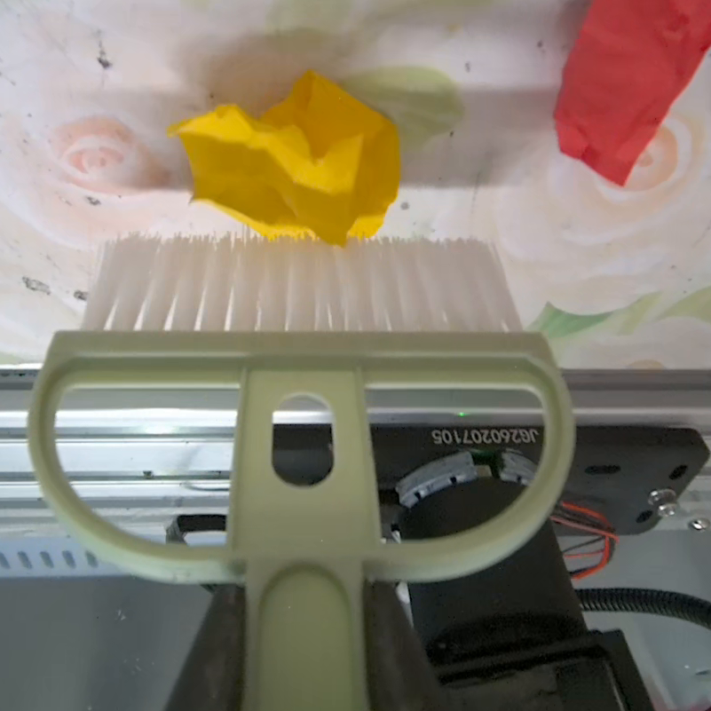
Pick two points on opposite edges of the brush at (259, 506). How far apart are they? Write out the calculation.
Physical span ≈ 9.0 cm
Endpoints: (47, 503), (551, 511)
Apparent span = √((551 - 47)² + (511 - 503)²) = 504 px
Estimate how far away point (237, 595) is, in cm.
8.7
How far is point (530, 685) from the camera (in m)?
0.150
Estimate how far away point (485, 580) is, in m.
0.171
